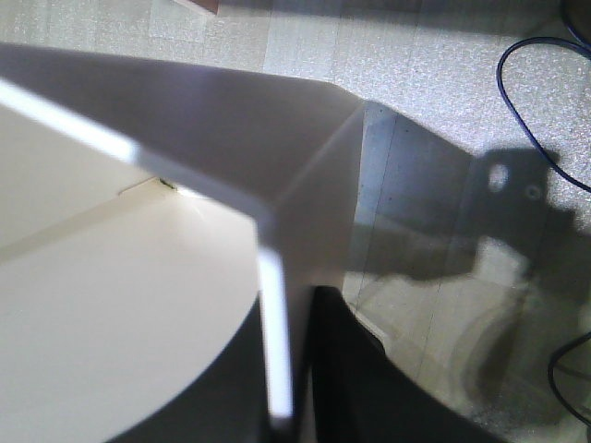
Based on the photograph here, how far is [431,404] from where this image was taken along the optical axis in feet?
0.221

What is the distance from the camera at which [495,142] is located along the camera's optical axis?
735mm

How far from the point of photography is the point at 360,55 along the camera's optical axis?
0.707m

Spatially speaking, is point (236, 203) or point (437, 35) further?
point (437, 35)

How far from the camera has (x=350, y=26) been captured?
70.3 cm

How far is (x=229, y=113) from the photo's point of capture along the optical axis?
15.8cm

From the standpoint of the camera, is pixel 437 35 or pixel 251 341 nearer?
pixel 251 341

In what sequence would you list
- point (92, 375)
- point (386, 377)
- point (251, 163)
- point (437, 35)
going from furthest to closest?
point (437, 35) > point (92, 375) > point (251, 163) > point (386, 377)

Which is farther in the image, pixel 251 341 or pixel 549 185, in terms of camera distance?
pixel 549 185

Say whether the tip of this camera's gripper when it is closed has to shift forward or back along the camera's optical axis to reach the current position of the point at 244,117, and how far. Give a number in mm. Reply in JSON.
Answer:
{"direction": "forward", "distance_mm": 39}

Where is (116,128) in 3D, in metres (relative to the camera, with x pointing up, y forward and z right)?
(0.017, 0.098, -0.038)

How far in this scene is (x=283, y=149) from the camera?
0.438 ft

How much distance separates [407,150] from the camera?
2.454 feet

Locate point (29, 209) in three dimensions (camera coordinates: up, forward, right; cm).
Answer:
(-0.3, 37.7, -21.8)

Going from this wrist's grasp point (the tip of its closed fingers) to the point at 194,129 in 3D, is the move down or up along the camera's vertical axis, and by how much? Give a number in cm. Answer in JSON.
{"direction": "up", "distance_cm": 5.1}

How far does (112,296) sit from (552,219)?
66.6cm

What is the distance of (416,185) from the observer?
759mm

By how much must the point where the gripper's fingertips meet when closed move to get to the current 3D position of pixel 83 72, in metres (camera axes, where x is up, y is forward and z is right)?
(0.068, 0.011, -0.061)

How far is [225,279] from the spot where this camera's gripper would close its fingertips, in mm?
308

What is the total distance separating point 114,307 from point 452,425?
1.023ft

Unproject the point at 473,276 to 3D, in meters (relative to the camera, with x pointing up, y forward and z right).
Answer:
(-0.108, 0.707, 0.272)

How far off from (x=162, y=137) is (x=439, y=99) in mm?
678

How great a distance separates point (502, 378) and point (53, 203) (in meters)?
0.663

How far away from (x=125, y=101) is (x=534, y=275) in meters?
0.699

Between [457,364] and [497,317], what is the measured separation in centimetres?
10.1

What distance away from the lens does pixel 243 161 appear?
111 mm

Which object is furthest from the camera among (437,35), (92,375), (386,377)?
(437,35)
